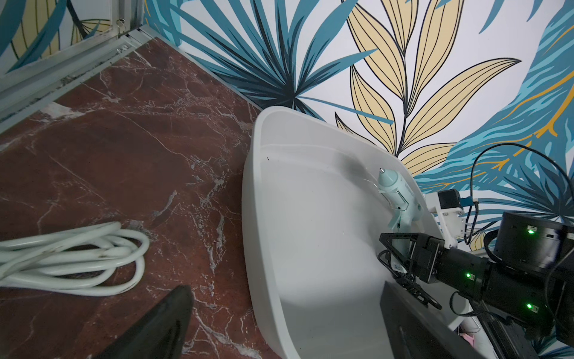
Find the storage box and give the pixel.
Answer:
(257, 186)

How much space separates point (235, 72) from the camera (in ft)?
1.35

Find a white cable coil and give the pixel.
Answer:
(72, 258)

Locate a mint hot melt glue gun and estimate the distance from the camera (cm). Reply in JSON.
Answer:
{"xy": [398, 194], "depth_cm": 39.6}

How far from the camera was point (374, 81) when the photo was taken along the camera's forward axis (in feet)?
1.28

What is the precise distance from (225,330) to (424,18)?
0.49 m

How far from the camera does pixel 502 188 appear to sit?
1.755ft

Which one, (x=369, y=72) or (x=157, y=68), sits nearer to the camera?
(x=157, y=68)

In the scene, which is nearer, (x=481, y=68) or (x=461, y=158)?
(x=481, y=68)

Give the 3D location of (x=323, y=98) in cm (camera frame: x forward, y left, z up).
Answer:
(42.5, -7.7, 15.8)

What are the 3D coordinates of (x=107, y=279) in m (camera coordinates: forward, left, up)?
(0.181, 0.162, -0.085)

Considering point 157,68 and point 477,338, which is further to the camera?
point 477,338

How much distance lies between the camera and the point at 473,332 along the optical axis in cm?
46.4

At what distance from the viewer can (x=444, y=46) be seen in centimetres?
33.7

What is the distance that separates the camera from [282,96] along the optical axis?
434mm

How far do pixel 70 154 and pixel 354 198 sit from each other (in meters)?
0.46

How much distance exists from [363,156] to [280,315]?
38.1 centimetres

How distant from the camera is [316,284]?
0.994 feet

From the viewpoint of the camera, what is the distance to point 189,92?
33.5 centimetres

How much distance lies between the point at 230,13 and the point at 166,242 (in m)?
0.35
